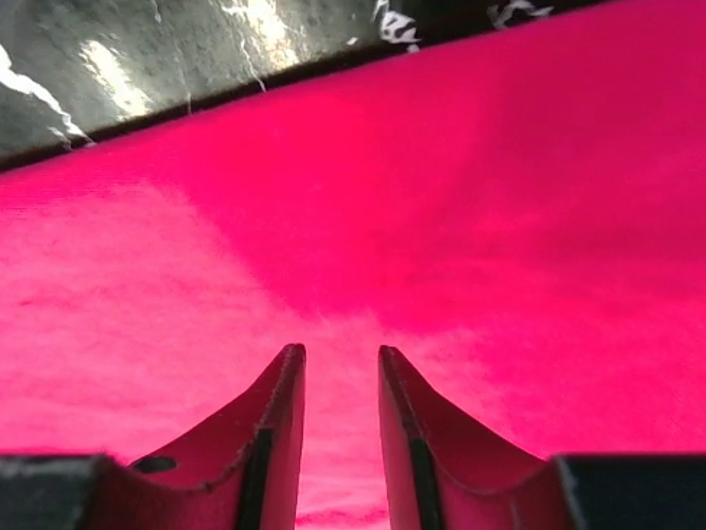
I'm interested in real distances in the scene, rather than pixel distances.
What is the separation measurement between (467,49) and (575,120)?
2.5 centimetres

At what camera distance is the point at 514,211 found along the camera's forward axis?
127 mm

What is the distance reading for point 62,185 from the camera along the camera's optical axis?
0.146m

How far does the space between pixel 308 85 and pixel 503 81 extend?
0.127ft

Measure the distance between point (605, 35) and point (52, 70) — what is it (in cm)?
11.7

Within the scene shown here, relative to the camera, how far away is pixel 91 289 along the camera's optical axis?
0.173 m

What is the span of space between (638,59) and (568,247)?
44 millimetres

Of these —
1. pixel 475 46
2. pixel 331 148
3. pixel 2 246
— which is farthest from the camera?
pixel 2 246

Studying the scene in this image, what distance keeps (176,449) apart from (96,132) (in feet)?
0.301

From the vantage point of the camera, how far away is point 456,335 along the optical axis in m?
0.159

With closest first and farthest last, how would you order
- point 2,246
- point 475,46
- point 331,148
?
point 475,46
point 331,148
point 2,246

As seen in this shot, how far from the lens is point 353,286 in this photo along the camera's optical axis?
0.503 ft

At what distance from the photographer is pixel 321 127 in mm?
122

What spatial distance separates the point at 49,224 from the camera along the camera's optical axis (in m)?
0.155

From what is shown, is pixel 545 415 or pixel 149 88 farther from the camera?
pixel 545 415

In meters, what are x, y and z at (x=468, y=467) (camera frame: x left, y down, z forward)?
(-0.015, 0.026, 0.071)

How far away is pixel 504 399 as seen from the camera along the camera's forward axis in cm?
17.5

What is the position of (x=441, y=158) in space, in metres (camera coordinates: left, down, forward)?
(-0.019, -0.023, 0.121)

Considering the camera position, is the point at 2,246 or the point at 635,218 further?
the point at 2,246

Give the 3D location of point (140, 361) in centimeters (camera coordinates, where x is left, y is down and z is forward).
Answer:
(7.5, 3.4, 19.8)

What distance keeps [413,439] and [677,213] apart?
0.078 meters

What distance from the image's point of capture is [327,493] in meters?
0.242
